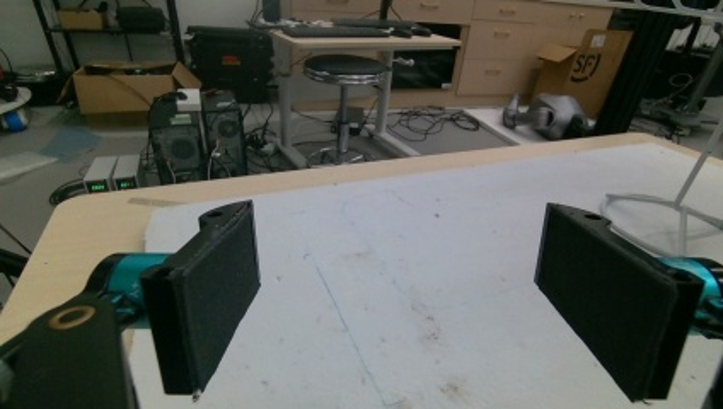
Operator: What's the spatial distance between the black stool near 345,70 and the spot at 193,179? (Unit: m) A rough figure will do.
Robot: 0.7 m
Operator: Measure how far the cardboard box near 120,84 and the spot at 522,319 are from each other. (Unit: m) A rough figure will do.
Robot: 2.6 m
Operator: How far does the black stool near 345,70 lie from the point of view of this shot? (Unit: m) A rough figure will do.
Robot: 1.3 m
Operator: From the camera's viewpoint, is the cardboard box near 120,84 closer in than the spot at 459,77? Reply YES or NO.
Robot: YES
